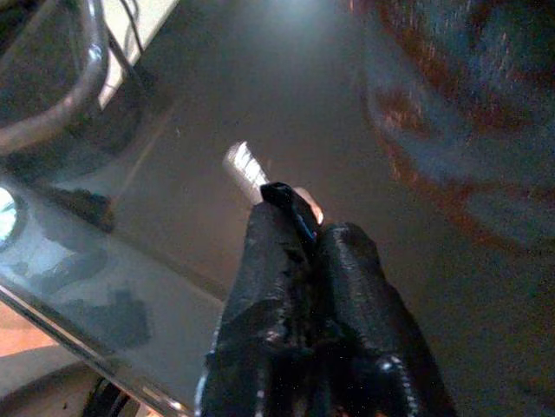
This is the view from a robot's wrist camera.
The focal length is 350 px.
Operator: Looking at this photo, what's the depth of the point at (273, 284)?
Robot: 2.4 inches
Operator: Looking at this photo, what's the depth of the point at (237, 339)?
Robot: 2.2 inches
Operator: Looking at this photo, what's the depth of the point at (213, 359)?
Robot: 2.3 inches
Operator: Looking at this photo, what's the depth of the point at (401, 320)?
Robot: 2.4 inches
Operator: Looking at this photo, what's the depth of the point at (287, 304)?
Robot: 2.3 inches
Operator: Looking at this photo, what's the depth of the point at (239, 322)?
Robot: 2.3 inches
